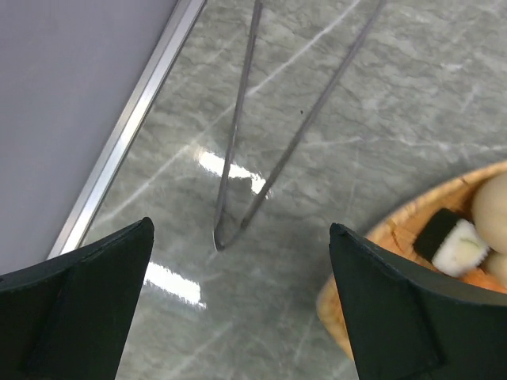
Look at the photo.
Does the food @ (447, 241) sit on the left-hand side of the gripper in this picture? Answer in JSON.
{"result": false}
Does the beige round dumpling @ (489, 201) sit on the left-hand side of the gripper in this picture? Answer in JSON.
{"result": false}
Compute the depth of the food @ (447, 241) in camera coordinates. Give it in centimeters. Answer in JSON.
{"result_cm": 21.5}
